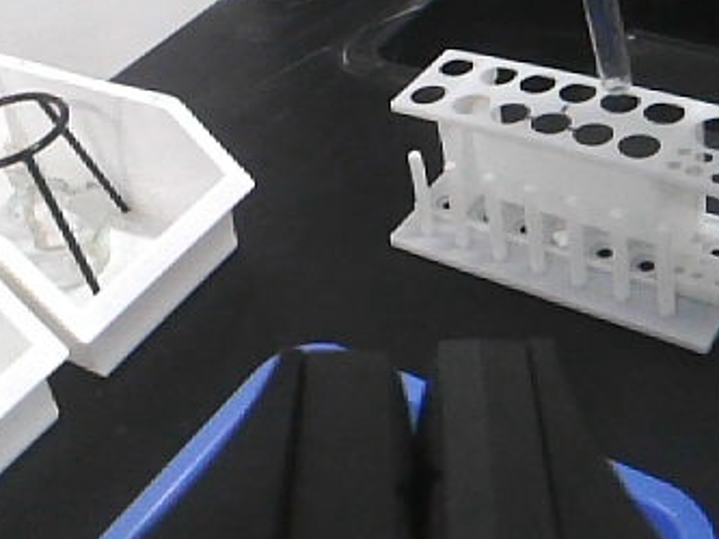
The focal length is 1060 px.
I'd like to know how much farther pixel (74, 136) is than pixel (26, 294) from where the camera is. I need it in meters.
The gap is 0.105 m.
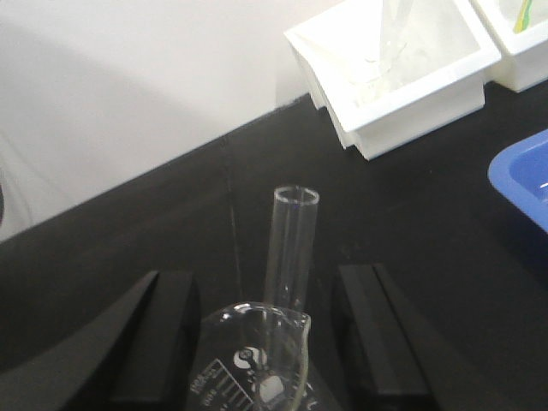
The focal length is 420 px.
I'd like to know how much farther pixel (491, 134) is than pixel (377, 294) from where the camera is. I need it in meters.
The gap is 0.306 m.
